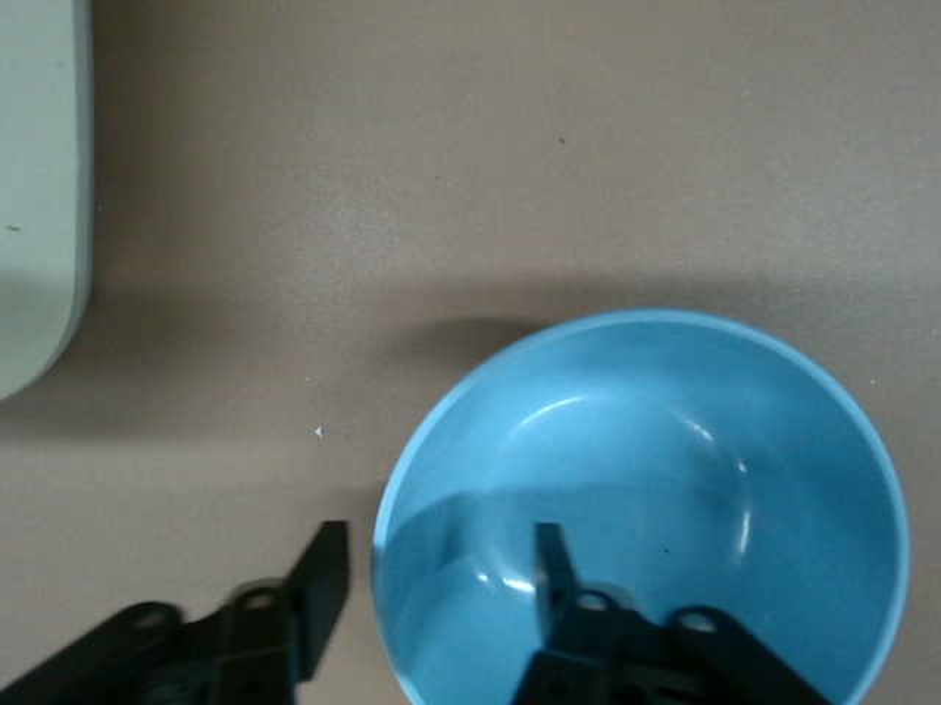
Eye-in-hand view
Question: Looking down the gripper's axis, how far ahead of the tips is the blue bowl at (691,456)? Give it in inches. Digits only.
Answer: 0.9

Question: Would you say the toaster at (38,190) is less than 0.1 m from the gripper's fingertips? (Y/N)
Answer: N

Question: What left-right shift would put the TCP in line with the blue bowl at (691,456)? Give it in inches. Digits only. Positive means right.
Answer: +3.2

